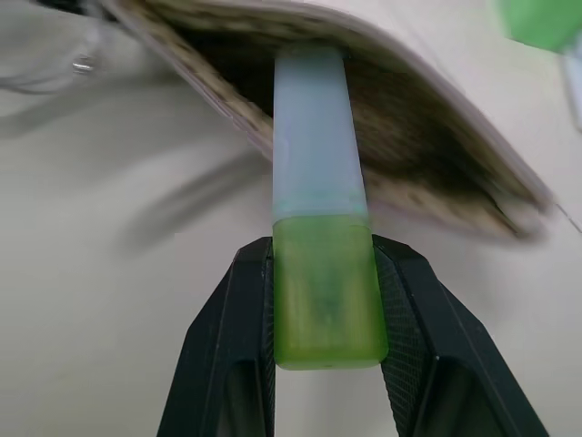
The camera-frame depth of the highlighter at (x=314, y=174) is 0.097 m.
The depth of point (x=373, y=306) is 0.079 m.
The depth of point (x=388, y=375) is 0.077 m.
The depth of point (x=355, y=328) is 0.076 m.
